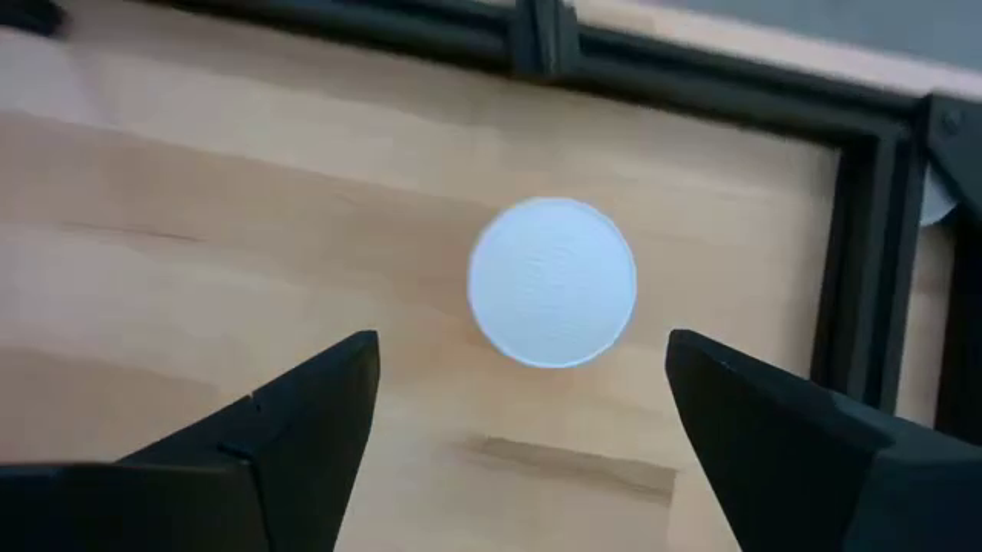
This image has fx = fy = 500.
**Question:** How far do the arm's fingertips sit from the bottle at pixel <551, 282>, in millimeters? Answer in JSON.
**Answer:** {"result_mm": 35}

